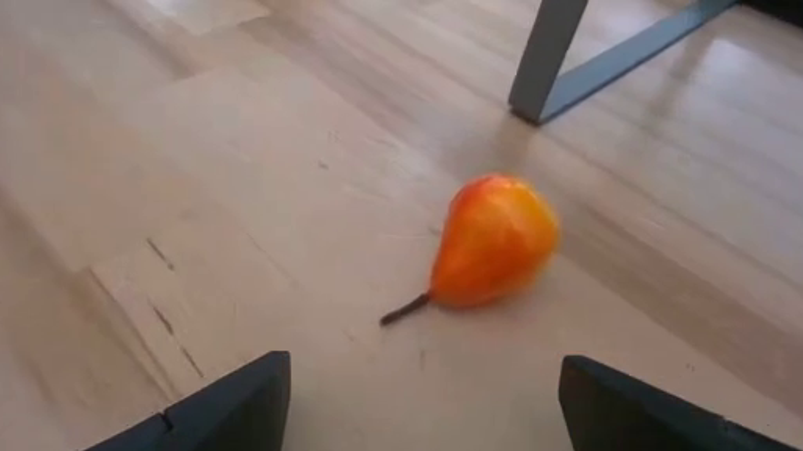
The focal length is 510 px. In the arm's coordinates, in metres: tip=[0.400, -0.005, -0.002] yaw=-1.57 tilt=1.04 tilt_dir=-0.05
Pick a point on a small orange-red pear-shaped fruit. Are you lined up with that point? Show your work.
Small orange-red pear-shaped fruit: pixel (493, 240)
Going straight down, the gripper lands at: (427, 403)
Gap right in the image ≈ 0.015 m
Gap up in the image ≈ 0.032 m
Image right, in the arm's axes = (cos(yaw), sin(yaw)) = (cos(-1.57), sin(-1.57)) = (0.001, -1.000)
Image up, in the arm's axes = (-sin(yaw), cos(yaw)) = (1.000, 0.001)
Move = gap right * image right + gap up * image up = 0.015 * (0.001, -1.000) + 0.032 * (1.000, 0.001) = (0.032, -0.015) m
Goal = tip + move = (0.400, -0.005) + (0.032, -0.015) = (0.432, -0.020) m
Length of the move = sqrt(0.032^2 + (-0.015)^2) = 0.035 m
Lined up (within 0.02 m)? 0.035 >= 0.02, so no
